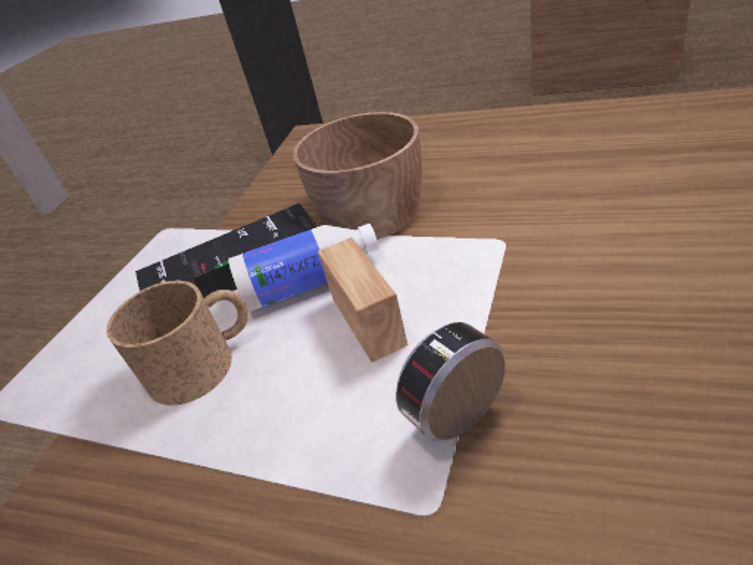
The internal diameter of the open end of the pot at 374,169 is 14 cm.
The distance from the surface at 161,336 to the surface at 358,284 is 21 cm.
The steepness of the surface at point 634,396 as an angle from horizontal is 0 deg.
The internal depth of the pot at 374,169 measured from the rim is 9 cm.
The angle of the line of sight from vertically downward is 51 deg.
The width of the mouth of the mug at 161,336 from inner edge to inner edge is 8 cm.
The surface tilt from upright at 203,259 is 90 deg.
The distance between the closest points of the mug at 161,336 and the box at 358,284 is 8 cm.
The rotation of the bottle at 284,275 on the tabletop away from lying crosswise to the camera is 19 deg.
